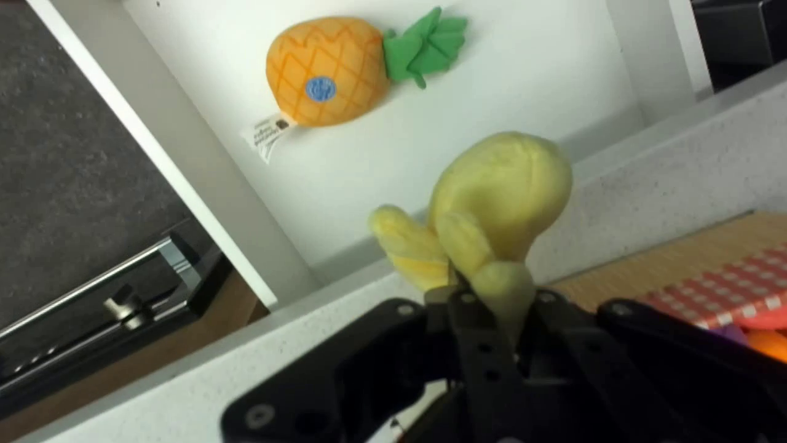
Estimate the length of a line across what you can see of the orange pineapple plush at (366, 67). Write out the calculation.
Real size ≈ 15.9 cm
Opposite edges: (267, 76), (453, 60)
Size in the image = √((453 - 267)² + (76 - 60)²) = 187 px
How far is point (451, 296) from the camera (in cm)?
13.0
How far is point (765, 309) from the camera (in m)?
0.204
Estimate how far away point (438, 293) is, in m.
0.147
